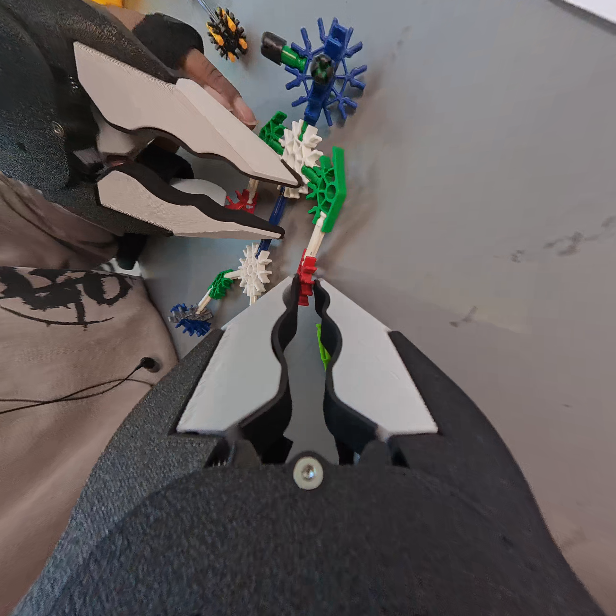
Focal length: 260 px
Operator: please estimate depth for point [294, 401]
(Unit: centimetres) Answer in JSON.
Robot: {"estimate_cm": 18.1}
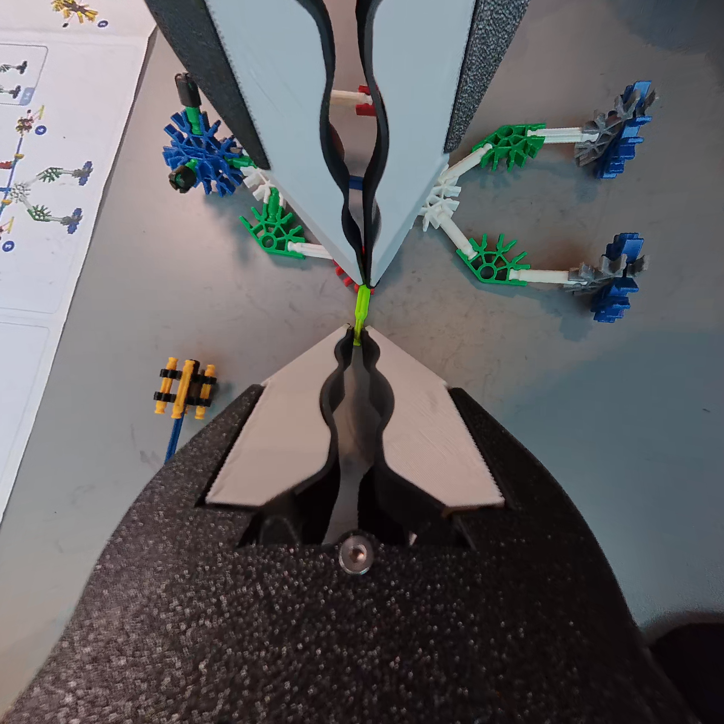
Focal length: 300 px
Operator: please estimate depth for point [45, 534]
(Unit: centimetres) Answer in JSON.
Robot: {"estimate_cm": 14.1}
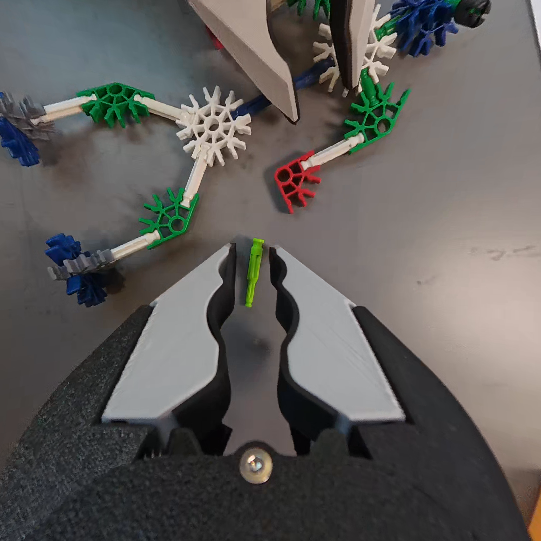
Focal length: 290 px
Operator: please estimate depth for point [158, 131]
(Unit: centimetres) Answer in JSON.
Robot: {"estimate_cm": 15.5}
